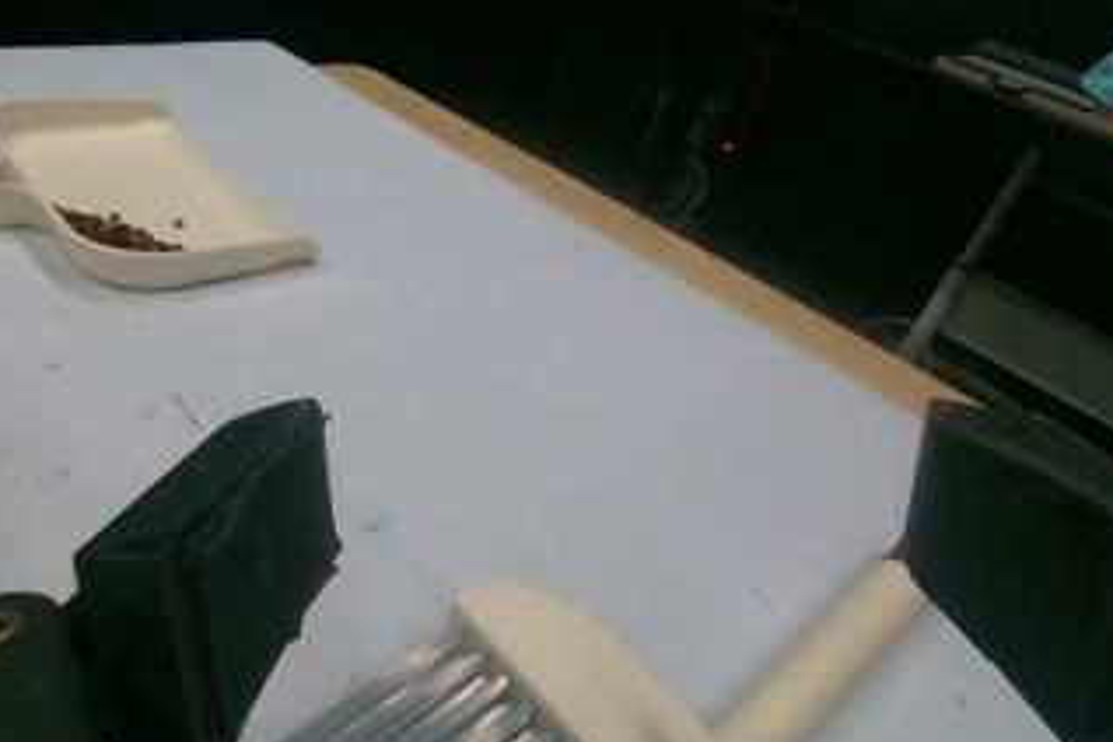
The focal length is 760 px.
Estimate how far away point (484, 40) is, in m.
1.488
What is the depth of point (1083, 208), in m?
1.356
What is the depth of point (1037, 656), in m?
0.076
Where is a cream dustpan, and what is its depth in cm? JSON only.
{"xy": [99, 155], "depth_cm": 41.1}
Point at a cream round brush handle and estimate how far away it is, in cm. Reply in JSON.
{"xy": [778, 712], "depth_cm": 21.9}
